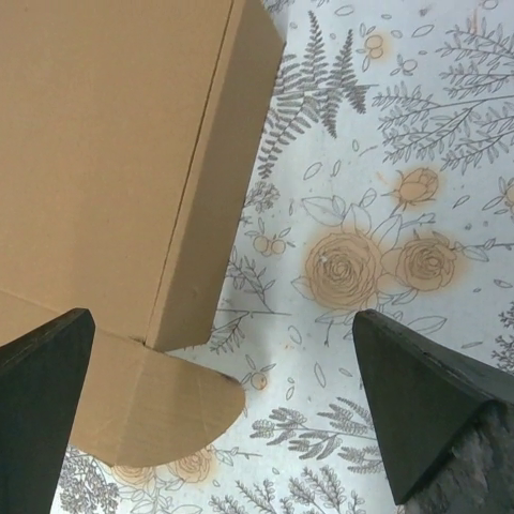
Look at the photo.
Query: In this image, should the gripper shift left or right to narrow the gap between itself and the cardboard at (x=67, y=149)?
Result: left
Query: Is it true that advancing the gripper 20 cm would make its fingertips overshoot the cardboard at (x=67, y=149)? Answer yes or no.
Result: yes
